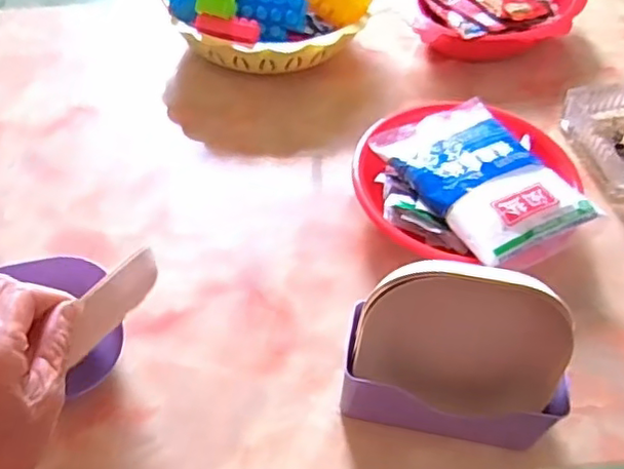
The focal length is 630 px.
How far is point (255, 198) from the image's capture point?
23.38 inches

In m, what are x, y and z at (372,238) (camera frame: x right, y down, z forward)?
(0.049, 0.007, 0.555)

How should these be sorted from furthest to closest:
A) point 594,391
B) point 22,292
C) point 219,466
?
point 594,391 > point 219,466 > point 22,292

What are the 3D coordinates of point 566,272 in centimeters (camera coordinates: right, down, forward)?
(21.3, 3.6, 55.3)

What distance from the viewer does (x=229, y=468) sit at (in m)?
0.42

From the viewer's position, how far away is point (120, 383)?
45.1 centimetres

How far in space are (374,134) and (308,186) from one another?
0.07 m

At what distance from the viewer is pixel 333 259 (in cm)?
54.4

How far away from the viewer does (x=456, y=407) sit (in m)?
0.44

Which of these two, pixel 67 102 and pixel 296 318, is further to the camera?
pixel 67 102

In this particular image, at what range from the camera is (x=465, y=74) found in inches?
28.44

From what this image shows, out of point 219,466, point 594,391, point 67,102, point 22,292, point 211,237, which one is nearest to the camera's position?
point 22,292

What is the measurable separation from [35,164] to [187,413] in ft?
0.98

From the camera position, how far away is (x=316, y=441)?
43.6 cm

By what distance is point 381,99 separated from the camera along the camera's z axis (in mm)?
685

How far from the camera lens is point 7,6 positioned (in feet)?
2.52

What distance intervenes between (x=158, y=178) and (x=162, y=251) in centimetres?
9.1

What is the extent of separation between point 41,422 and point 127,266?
116 millimetres

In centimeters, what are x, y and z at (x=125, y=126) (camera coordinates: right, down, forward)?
(-18.8, -10.4, 63.8)

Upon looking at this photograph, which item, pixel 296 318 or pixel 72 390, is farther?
pixel 296 318

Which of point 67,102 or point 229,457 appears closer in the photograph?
point 229,457

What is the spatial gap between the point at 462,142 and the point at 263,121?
0.657 ft

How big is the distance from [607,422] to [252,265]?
299 millimetres
